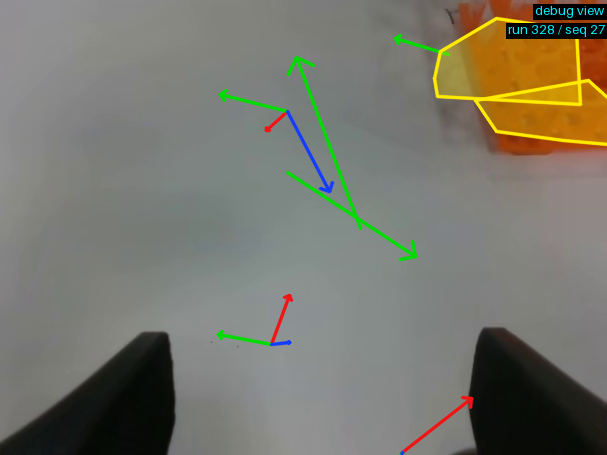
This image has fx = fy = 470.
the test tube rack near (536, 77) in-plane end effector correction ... right: 190 mm, up: 40 mm
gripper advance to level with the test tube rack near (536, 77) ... 301 mm
